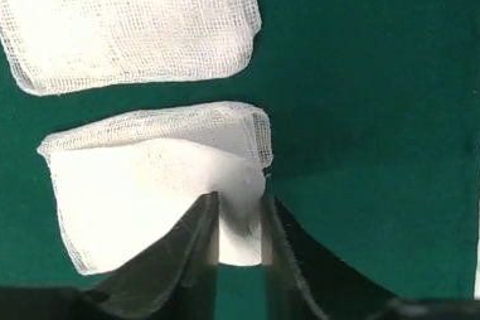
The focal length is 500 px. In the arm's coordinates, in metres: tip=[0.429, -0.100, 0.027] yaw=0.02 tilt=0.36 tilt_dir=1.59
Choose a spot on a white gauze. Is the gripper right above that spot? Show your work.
White gauze: pixel (130, 170)
Where the gripper would land: (238, 191)
Error right in the picture ≈ -0.034 m
Error up in the picture ≈ 0.005 m
Picture right, in the arm's axes = (cos(yaw), sin(yaw)) = (cos(0.02), sin(0.02)) = (1.000, 0.020)
Picture up, in the arm's axes = (-sin(yaw), cos(yaw)) = (-0.020, 1.000)
Move = error right * picture right + error up * picture up = -0.034 * (1.000, 0.020) + 0.005 * (-0.020, 1.000) = (-0.034, 0.004) m
New position = tip + move = (0.429, -0.100) + (-0.034, 0.004) = (0.395, -0.096) m
Length of the move = sqrt((-0.034)^2 + 0.004^2) = 0.034 m
Lined up (within 0.02 m)? 0.034 >= 0.02, so no
